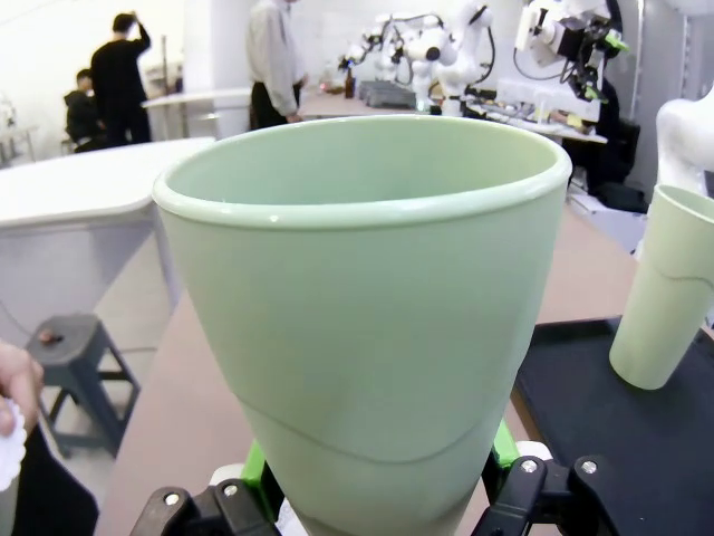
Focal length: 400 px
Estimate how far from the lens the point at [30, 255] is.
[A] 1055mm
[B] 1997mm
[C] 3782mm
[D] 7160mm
[A]
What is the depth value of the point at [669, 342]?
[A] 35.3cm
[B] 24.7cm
[B]
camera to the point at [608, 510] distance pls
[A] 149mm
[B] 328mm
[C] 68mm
[C]
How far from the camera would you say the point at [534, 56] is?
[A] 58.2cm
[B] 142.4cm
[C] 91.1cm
[A]
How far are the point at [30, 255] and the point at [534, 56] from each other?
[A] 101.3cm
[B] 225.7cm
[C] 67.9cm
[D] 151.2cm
[D]
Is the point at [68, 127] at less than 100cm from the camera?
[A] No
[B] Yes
[A]
